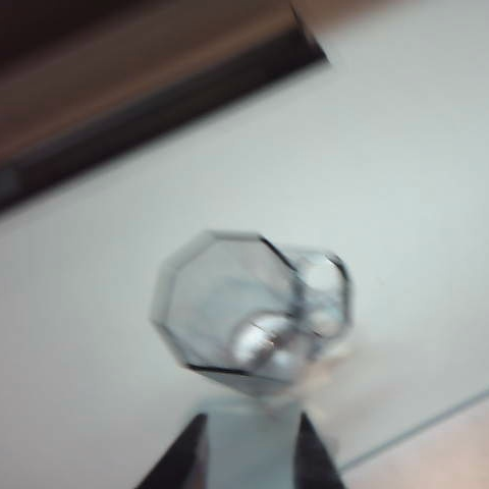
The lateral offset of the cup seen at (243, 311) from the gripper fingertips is 3.4 centimeters left.
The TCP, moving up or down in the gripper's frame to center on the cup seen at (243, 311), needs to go 13.7 centimeters down.
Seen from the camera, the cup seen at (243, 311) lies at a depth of 35.5 centimeters.
